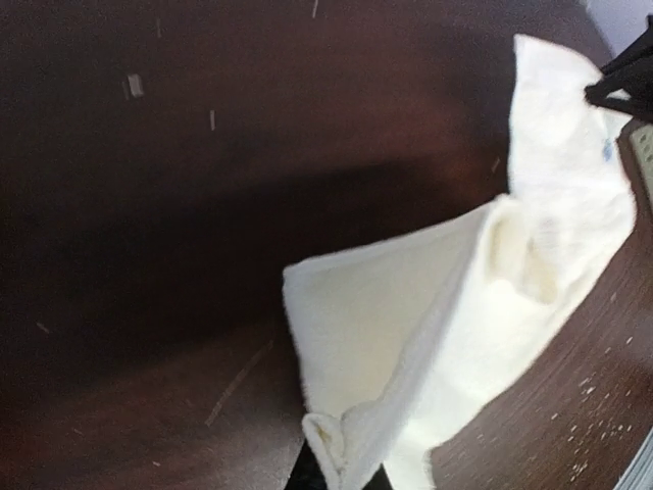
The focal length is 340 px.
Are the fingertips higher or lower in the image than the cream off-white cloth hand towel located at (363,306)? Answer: The fingertips are lower in the image.
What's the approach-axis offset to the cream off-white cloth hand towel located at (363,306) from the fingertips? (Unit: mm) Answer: Projected onto the approach axis, the distance from the fingertips to the cream off-white cloth hand towel located at (363,306) comes to 95 millimeters.
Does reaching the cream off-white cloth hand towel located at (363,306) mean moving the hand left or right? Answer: Relative to the end effector, the cream off-white cloth hand towel located at (363,306) falls on the right.
